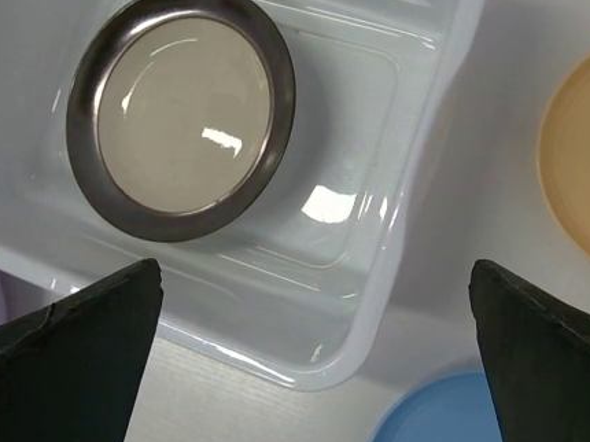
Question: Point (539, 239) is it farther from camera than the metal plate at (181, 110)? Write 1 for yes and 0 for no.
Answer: 0

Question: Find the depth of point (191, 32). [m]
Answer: Around 0.479 m.

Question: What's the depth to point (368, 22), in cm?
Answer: Roughly 46.3 cm.

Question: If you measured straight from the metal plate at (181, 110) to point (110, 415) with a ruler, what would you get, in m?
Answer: The distance is about 0.404 m.

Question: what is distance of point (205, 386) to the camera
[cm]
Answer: Roughly 48.9 cm from the viewpoint.

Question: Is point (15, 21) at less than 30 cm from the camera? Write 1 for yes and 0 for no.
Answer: 0

